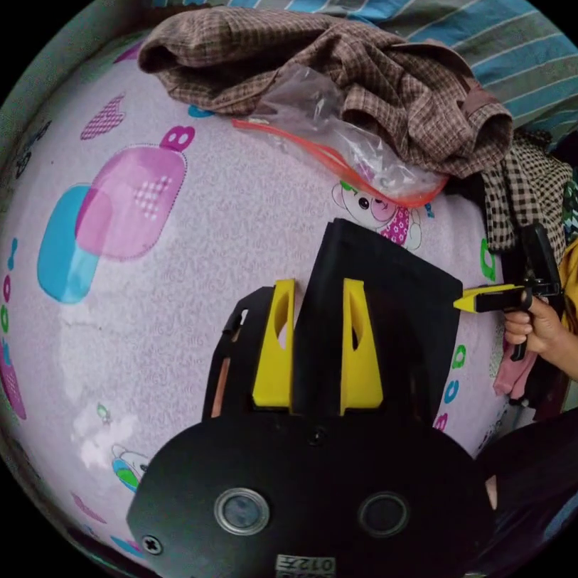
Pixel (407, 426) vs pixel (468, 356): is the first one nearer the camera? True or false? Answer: True.
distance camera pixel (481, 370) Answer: ~248 millimetres.
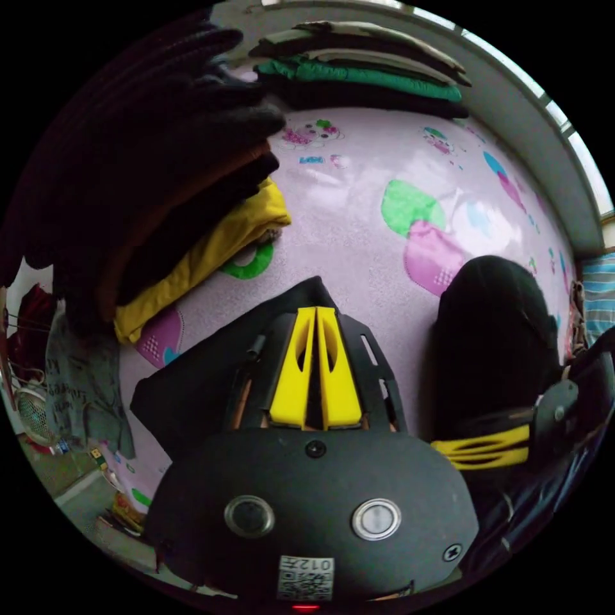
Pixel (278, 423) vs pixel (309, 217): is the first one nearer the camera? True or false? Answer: True.
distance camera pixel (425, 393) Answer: ~215 millimetres.
